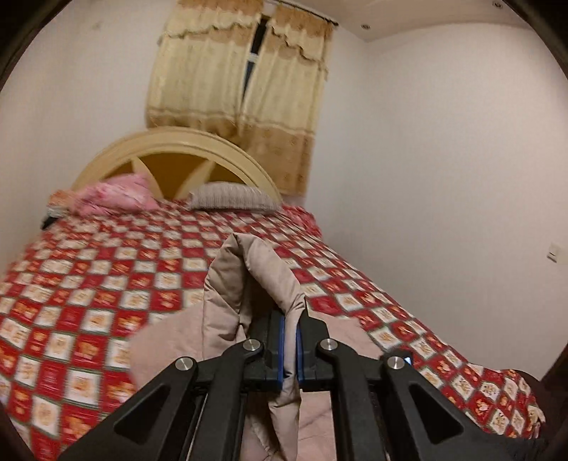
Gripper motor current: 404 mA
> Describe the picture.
A black gripper is holding up a piece of pale pinkish-beige fabric over a bed with a red and cream checked cover, in a room with white walls and cream curtains.
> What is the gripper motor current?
The gripper motor current is 404 mA.
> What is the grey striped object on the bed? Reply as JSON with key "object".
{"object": "pillow"}
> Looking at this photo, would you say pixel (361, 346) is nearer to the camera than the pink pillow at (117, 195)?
Yep.
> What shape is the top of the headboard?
The top of the headboard is a rounded arch.
